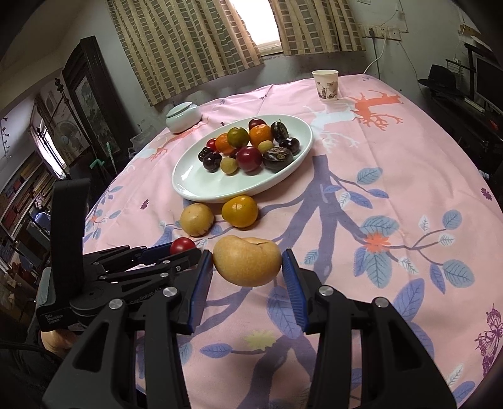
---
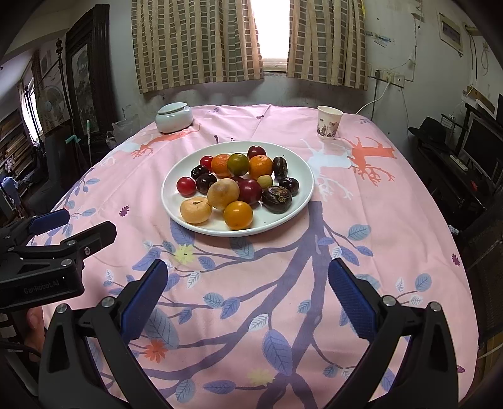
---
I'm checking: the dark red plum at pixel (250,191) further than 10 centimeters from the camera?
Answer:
Yes
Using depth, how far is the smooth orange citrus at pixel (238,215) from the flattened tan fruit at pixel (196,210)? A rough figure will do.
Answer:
6 centimeters
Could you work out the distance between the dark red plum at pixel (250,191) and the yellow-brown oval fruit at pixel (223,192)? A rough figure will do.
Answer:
4 centimeters
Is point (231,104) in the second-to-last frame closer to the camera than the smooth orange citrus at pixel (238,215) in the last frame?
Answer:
No
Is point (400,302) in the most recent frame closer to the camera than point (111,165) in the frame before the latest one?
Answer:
Yes
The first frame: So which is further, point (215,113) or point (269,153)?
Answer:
Point (215,113)
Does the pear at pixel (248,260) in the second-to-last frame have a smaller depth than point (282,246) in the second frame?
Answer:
Yes
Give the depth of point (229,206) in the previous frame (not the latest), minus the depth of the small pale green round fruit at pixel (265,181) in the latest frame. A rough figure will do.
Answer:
-9 centimeters
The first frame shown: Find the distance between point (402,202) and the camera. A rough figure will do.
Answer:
17 centimeters
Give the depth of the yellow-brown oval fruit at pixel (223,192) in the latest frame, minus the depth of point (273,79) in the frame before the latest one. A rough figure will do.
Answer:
-78 centimeters
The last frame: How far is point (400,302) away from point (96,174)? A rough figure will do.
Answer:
69 centimeters
